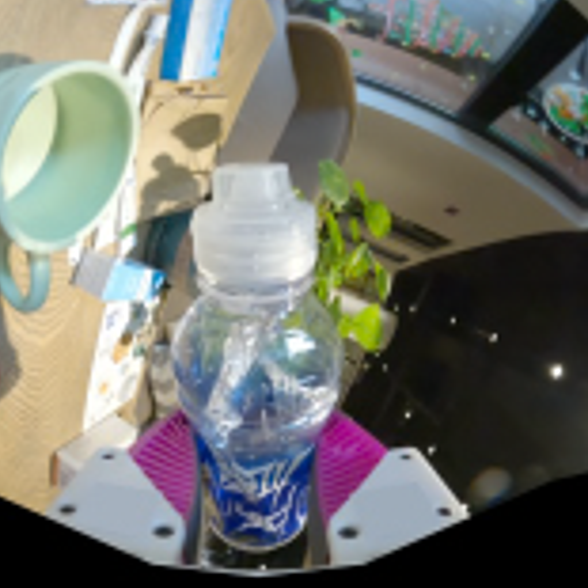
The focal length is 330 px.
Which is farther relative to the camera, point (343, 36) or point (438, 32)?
point (343, 36)

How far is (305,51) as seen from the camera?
3.121 feet

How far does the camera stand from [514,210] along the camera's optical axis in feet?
6.069

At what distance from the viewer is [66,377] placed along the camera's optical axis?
300 mm

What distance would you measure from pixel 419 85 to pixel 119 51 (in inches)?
61.40

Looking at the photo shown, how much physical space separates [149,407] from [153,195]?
1135mm

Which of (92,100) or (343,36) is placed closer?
(92,100)

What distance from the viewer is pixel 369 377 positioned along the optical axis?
5856 mm

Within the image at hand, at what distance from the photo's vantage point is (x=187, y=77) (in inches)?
9.82

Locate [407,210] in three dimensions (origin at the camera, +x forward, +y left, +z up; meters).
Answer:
(3.171, -1.176, 0.830)

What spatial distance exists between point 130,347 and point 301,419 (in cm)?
42.3

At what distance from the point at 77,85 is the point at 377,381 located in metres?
5.857

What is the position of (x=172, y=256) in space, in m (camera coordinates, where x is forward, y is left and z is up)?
(0.380, 0.146, 0.045)

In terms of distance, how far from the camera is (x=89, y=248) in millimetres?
265

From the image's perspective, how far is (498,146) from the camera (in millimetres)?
1378

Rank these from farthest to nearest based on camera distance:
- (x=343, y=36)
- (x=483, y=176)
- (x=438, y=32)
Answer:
(x=483, y=176) > (x=343, y=36) > (x=438, y=32)

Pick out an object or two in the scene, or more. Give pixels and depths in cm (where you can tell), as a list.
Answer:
- water bottle [256,385]
- green cup [51,157]: 16.3 cm

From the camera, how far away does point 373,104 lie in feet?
4.806
